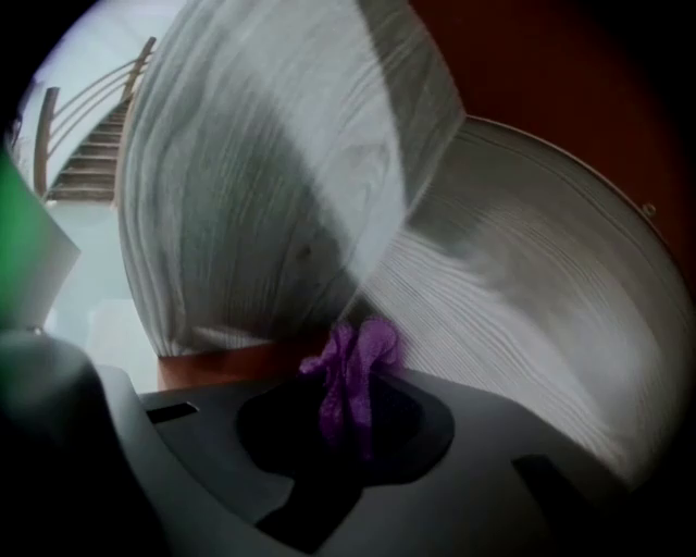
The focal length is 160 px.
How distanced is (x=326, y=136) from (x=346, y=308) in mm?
123

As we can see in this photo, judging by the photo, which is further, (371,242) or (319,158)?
(371,242)

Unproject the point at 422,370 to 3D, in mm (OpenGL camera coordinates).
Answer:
(50, -63, -98)

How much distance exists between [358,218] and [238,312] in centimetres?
8.0

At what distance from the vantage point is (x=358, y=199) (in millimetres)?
75

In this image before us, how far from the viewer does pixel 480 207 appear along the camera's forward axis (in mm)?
78

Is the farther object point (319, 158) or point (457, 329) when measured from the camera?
point (457, 329)

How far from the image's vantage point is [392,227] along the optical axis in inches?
4.17

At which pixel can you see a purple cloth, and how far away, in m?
(352, 371), 0.091 m

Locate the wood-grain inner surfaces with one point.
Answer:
(511,317)

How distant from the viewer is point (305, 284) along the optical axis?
0.092 meters

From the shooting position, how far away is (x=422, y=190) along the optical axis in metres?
0.099

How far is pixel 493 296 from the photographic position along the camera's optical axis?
74mm

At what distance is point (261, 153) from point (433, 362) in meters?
0.136

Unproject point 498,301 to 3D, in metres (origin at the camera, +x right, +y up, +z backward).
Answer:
(0.082, -0.013, -0.071)

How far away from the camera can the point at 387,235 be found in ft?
0.357

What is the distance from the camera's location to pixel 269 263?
0.229 feet

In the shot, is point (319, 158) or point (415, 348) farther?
point (415, 348)
